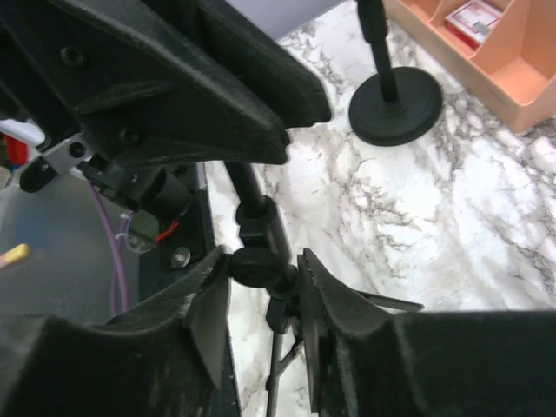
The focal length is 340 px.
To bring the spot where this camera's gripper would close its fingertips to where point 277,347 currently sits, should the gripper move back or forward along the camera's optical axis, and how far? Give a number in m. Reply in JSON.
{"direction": "forward", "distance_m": 0.058}

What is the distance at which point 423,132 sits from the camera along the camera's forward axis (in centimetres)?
38.0

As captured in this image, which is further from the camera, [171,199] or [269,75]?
[171,199]

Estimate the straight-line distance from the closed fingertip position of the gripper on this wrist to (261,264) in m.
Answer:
0.015

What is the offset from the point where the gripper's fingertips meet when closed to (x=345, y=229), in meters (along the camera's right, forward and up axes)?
(0.077, 0.226, -0.001)

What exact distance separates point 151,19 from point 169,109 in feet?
0.083

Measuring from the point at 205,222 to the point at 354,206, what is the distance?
204 millimetres

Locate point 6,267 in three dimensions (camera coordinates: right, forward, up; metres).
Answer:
(-0.521, 0.639, -0.107)

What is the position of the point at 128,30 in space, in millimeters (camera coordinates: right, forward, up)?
(-37, 82, 44)

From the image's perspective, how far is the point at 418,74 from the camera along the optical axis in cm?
40.0

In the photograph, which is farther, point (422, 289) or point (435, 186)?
point (435, 186)

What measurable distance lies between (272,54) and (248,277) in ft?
0.283

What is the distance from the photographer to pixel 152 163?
11.7 cm

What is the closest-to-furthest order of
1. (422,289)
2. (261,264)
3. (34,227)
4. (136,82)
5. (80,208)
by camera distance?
(136,82), (261,264), (422,289), (80,208), (34,227)

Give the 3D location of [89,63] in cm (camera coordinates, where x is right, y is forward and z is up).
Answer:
(-6.3, 11.0, 4.8)

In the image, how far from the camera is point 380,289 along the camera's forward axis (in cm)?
33.3

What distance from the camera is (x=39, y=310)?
1.781 ft

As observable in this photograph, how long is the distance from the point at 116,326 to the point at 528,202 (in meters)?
0.356

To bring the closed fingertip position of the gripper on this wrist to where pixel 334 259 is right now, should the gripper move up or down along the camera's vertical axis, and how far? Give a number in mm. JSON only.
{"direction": "down", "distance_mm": 32}

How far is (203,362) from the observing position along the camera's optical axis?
0.094 meters

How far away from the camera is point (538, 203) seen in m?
0.305

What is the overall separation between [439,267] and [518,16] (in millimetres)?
253

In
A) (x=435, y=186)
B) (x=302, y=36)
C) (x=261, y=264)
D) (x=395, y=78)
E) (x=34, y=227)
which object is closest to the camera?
(x=261, y=264)

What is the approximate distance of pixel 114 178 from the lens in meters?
0.373

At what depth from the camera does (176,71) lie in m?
0.085

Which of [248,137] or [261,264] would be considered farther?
[261,264]

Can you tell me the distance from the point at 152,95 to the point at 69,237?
0.593 metres
